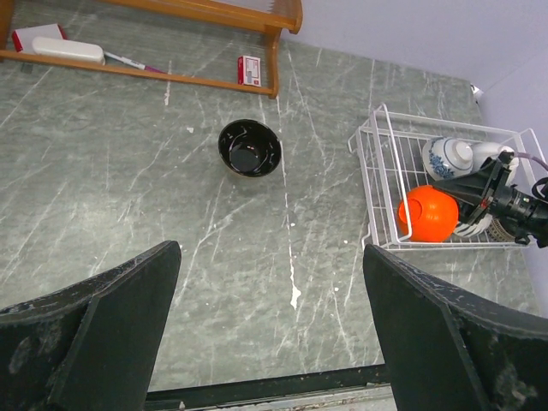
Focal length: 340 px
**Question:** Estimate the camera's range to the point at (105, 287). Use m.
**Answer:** about 0.093 m

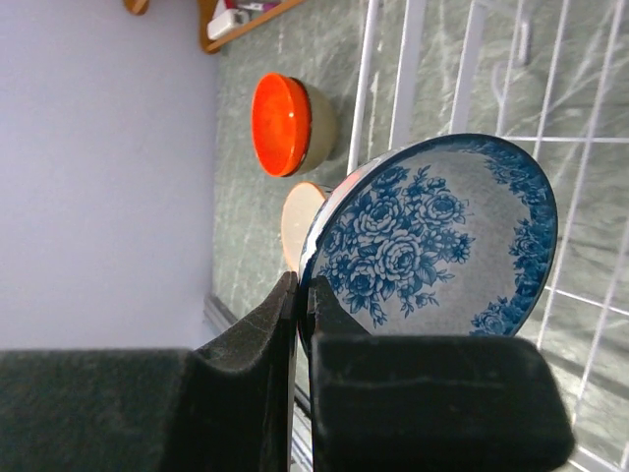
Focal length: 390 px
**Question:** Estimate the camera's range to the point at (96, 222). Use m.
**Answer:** about 0.760 m

